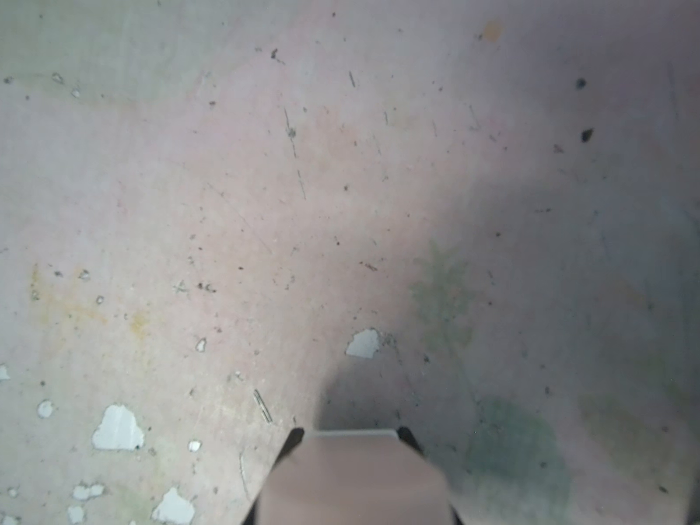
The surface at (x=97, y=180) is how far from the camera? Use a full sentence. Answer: The camera is separated from the surface at (x=97, y=180) by 4.4 inches.
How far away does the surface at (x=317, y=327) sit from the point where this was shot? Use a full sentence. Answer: From the lens, the surface at (x=317, y=327) is about 4.1 inches away.
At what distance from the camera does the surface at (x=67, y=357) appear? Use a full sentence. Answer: From the viewpoint of this photo, the surface at (x=67, y=357) is 4.4 inches away.
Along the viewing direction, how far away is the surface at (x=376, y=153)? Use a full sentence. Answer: Measured from the camera, the surface at (x=376, y=153) is 4.1 inches away.
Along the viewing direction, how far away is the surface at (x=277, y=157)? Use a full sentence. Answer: The z-distance from the camera to the surface at (x=277, y=157) is 4.2 inches.
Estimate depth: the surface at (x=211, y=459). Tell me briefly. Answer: The camera depth at the surface at (x=211, y=459) is 4.2 inches.
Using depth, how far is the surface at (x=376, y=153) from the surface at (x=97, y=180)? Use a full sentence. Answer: From the surface at (x=376, y=153) to the surface at (x=97, y=180) it is 4.1 inches.
